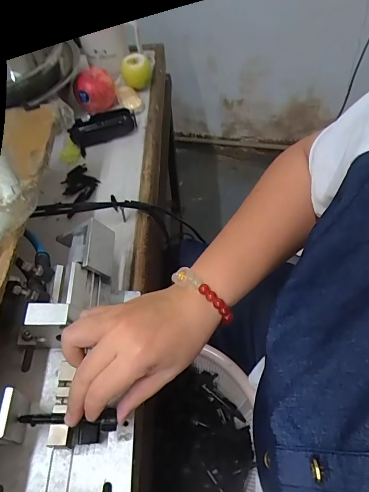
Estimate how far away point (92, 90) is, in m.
0.58
